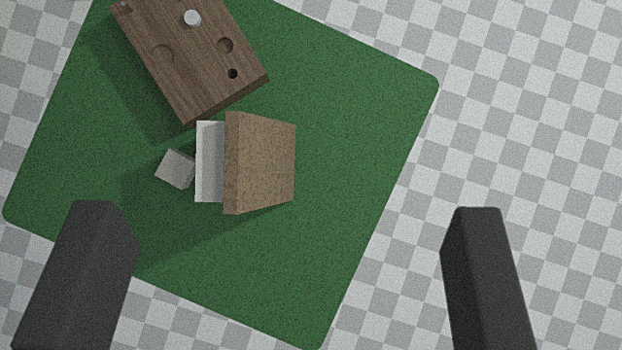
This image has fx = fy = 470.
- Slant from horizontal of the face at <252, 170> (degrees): 72
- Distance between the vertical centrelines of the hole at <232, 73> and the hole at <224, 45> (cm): 2.7
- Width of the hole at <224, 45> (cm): 1.6
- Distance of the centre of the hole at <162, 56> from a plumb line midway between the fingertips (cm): 16.4
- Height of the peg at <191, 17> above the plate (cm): 0.8
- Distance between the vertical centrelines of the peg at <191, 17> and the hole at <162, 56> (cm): 4.5
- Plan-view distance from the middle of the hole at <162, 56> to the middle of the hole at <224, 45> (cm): 5.9
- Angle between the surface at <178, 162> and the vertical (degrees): 90
